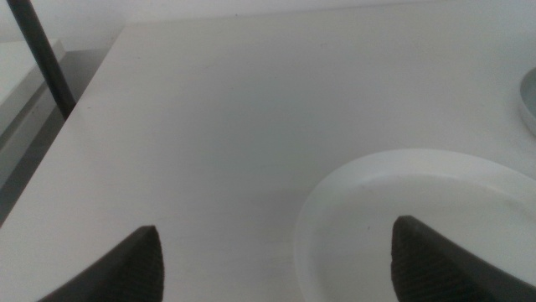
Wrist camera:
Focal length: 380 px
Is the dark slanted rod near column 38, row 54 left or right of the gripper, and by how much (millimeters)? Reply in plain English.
For the fingers to line up with the dark slanted rod near column 38, row 54, the hand should shift 227 millimeters to the left.

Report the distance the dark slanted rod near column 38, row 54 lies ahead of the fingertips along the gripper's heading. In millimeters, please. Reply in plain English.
Along where the gripper points, the separation between its tips and the dark slanted rod near column 38, row 54 is 280 millimeters.

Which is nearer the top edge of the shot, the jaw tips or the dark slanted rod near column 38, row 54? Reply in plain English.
The dark slanted rod near column 38, row 54 is closer to the top edge than the jaw tips.

